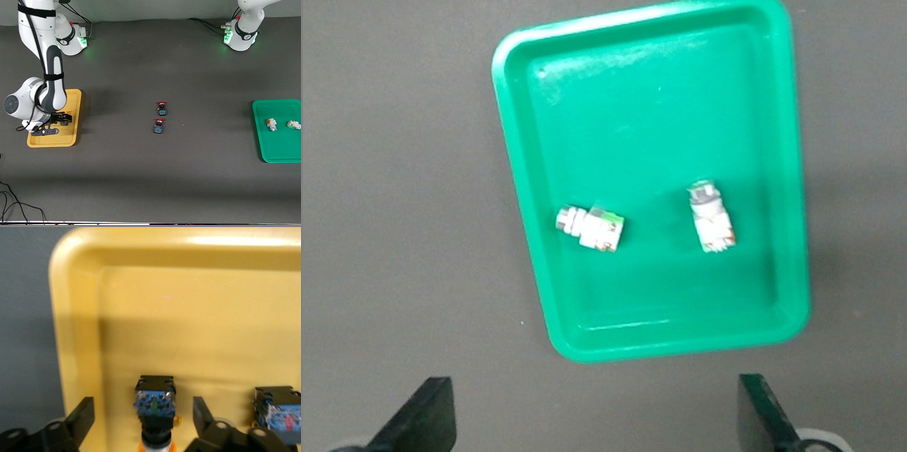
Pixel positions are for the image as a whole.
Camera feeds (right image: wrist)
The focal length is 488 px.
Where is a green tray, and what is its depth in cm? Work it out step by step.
Pixel: (524, 68)
Edge pixels: (636, 9), (685, 352)
Span in pixels = √((685 - 636)² + (352 - 9)²) = 346 px
Physical span ≈ 33.2 cm
Depth = focal length · physical span / span in pixels = 488 · 33.2 / 346 = 46.8 cm
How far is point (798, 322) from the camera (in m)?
0.481
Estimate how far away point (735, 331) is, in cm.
49.7
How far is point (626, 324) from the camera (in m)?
0.526
